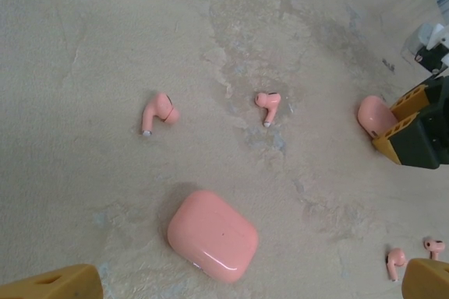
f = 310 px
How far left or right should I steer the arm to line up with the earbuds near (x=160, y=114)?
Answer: Roughly 6.1 centimeters left.
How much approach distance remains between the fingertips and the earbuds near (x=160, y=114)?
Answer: Around 13.1 centimeters to go.
